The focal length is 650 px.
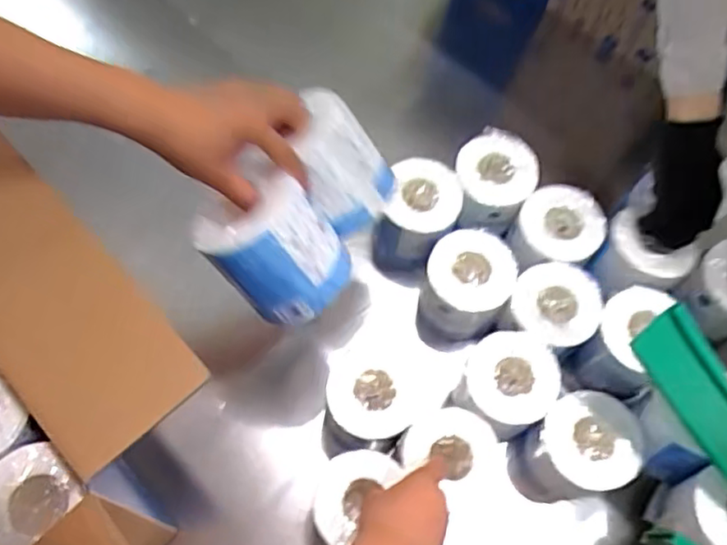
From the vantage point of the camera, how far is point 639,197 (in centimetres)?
78.2

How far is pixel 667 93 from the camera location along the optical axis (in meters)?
0.696

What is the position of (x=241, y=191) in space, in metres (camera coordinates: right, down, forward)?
(-0.099, -0.066, 0.526)

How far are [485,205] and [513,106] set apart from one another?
319mm

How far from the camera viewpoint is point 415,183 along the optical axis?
2.529 ft

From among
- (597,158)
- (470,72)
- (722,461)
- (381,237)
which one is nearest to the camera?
(722,461)

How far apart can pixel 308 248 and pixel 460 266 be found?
23.9 centimetres

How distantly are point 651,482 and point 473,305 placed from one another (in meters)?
0.284

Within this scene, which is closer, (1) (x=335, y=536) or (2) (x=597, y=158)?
(1) (x=335, y=536)

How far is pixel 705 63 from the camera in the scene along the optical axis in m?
0.661

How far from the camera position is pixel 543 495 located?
29.11 inches

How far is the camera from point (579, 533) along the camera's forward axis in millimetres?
739

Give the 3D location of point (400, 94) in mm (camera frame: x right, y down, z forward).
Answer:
(68, -329, 1194)

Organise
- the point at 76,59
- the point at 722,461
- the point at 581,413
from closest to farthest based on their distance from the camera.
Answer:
the point at 76,59, the point at 722,461, the point at 581,413

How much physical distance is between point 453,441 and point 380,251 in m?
0.271

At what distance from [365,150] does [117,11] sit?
2.582 feet

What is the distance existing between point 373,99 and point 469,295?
2.193ft

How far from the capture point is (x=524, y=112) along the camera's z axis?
3.270 ft

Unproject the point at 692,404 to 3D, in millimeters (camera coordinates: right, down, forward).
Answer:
(296, 119, 583)

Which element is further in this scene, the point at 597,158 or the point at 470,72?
the point at 597,158

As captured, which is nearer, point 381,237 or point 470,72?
point 381,237

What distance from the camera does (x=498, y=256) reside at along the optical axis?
73.5cm

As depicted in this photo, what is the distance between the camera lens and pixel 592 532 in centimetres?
73.6
